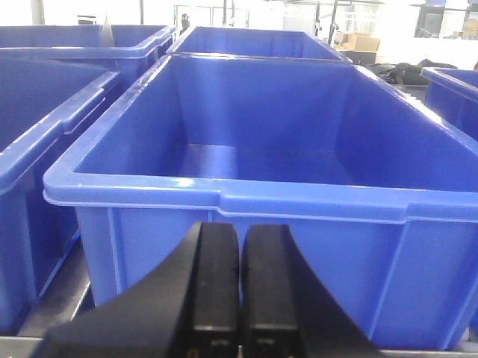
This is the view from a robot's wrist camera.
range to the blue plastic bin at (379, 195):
24.5 centimetres
